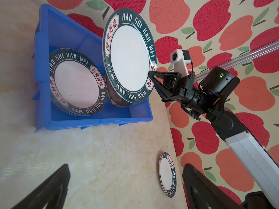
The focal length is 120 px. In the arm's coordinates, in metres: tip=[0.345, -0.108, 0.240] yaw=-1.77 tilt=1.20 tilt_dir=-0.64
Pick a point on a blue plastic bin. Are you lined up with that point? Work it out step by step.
Blue plastic bin: pixel (89, 121)
Spot straight below the gripper: (38, 174)
Gap right in the picture ≈ 0.036 m
Gap up in the picture ≈ 0.086 m
Picture right, in the arm's axes = (cos(yaw), sin(yaw)) = (cos(-1.77), sin(-1.77)) = (-0.198, -0.980)
Picture up, in the arm's axes = (-sin(yaw), cos(yaw)) = (0.980, -0.198)
Move = gap right · picture right + gap up · picture up = 0.036 · (-0.198, -0.980) + 0.086 · (0.980, -0.198) = (0.077, -0.052) m
New position = tip + move = (0.345, -0.108) + (0.077, -0.052) = (0.422, -0.160) m
Distance to move = √(0.077² + (-0.052)²) = 0.093 m
Lined up (within 0.02 m)? 0.093 ≥ 0.02, so no
